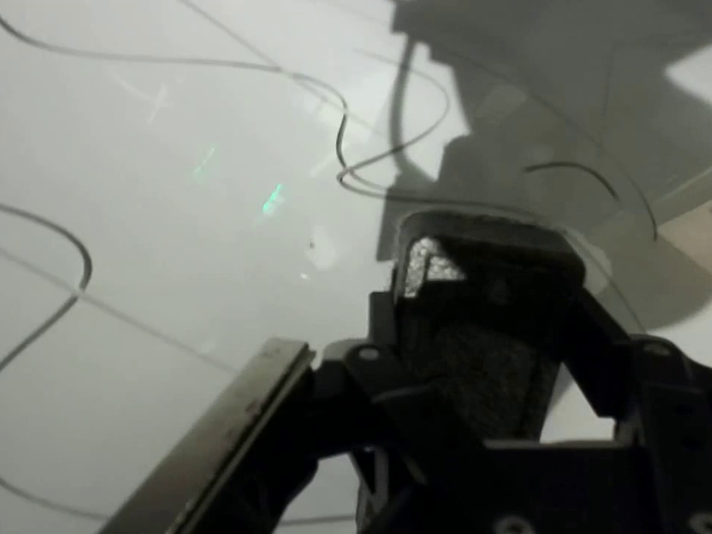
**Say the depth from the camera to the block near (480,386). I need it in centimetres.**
The camera is 14.8 centimetres from the block near (480,386).

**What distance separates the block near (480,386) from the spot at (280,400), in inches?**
~2.6 inches

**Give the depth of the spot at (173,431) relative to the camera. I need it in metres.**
Its depth is about 0.218 metres.

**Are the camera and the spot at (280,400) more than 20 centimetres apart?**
no

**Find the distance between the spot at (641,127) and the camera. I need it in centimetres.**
36.8 centimetres from the camera.

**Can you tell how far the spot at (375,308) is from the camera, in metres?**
0.145 metres or so.

